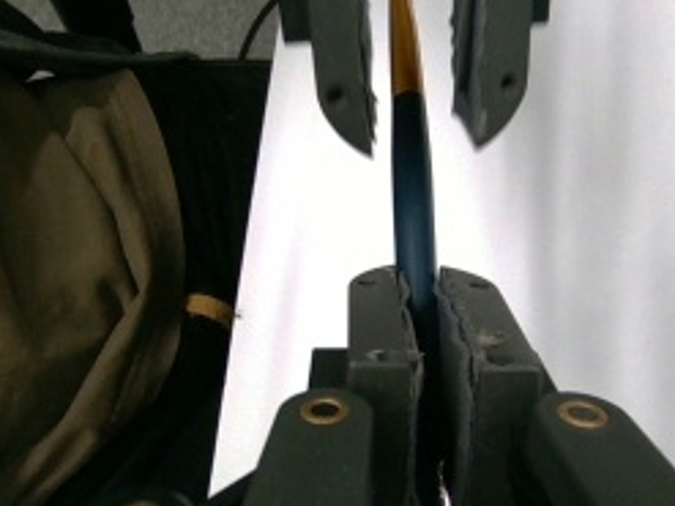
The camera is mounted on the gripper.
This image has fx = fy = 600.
[INFO] pixel 56,458 range from camera: 29.6 cm
[INFO] pixel 359,466 observed depth: 6.4 cm
[INFO] range to pixel 296,480: 6.2 cm
[INFO] larger camera distance pixel 209,69 or pixel 556,359: pixel 209,69
[INFO] pixel 460,463 depth value: 8.3 cm
